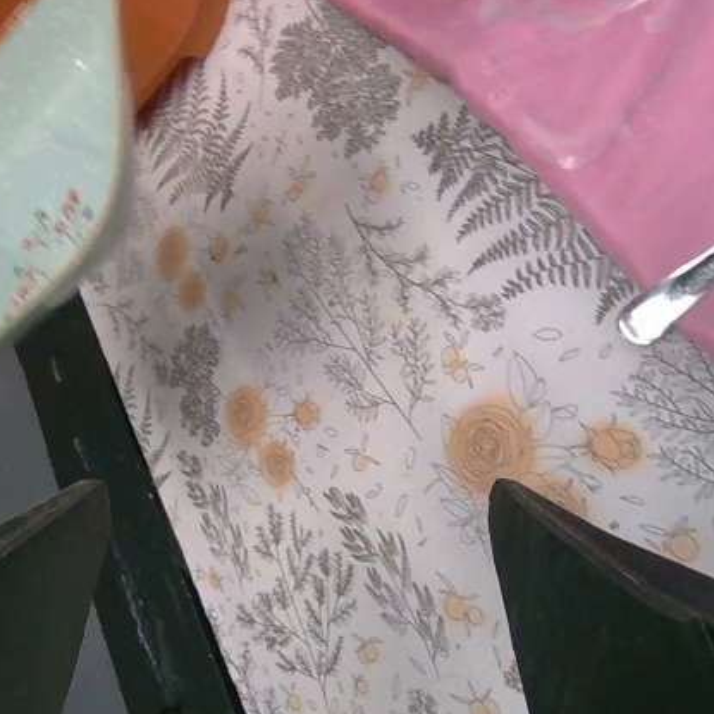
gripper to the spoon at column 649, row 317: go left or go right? Should be right.
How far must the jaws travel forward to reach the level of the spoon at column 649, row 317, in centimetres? 11.3 centimetres.
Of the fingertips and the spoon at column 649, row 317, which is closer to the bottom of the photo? The fingertips are nearer the bottom of the photo than the spoon at column 649, row 317.
